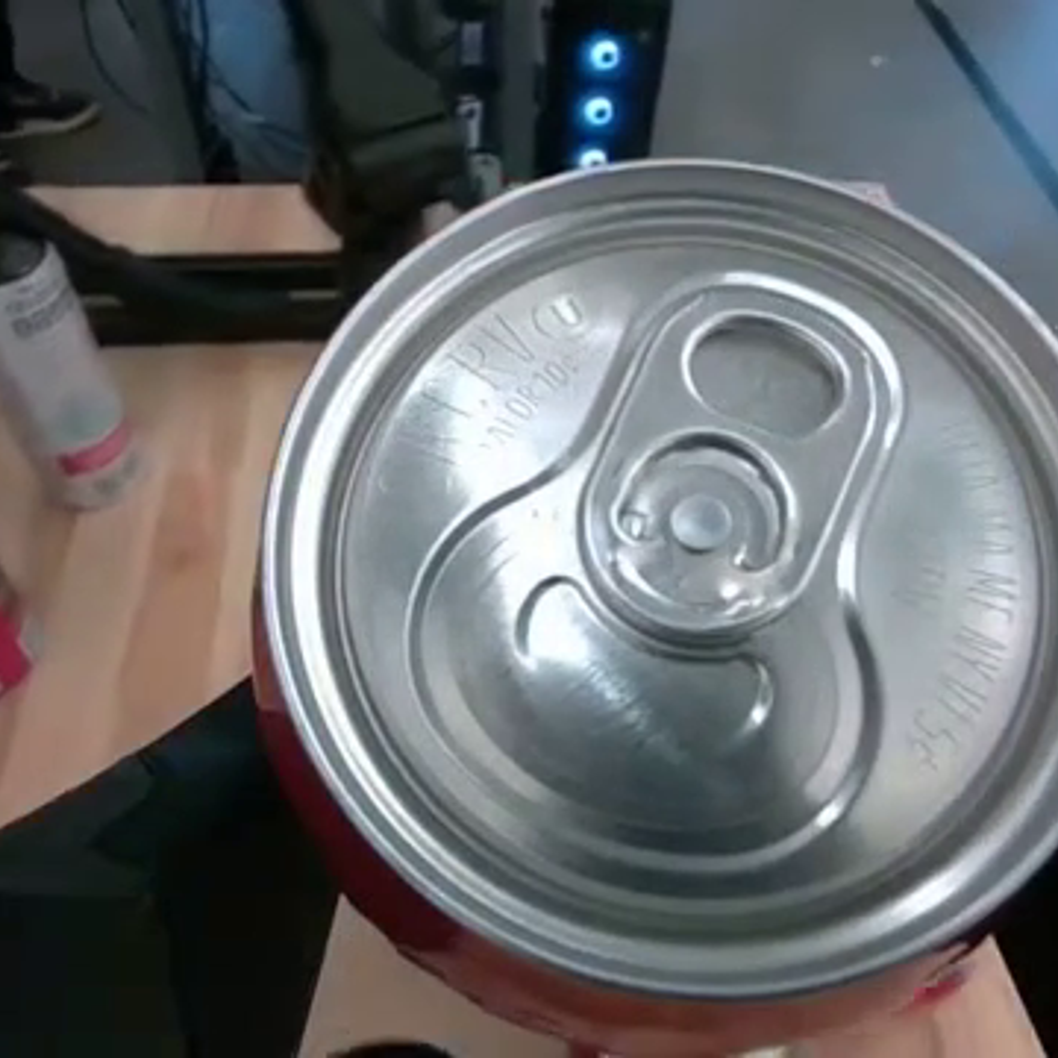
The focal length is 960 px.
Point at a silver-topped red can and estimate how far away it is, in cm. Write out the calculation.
Pixel: (697, 615)
Endpoints: (321, 360), (1052, 848)
Size in the image = sqrt((1052 - 321)**2 + (848 - 360)**2) = 879 px
Real size ~ 5.8 cm
Depth = focal length * real size / size in the image = 960 * 5.8 / 879 = 6.3 cm
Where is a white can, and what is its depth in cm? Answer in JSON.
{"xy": [1, 289], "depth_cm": 43.1}
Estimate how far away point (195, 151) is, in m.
1.64
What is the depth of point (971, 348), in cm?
6.9
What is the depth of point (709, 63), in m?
2.92
